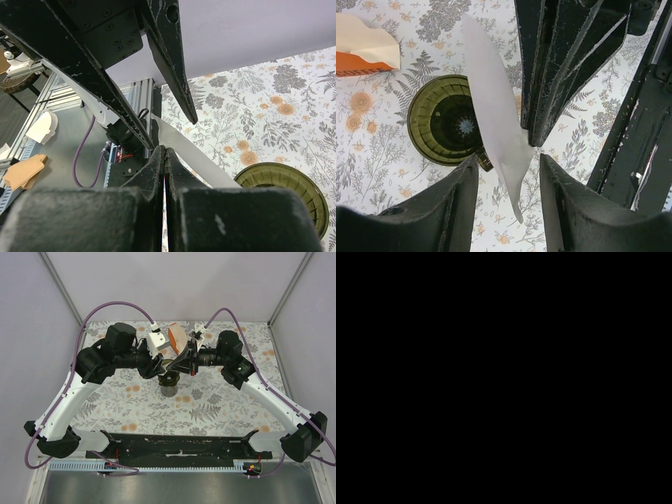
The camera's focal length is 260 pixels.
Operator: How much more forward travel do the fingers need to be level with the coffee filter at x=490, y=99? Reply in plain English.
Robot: Close to 19 mm.
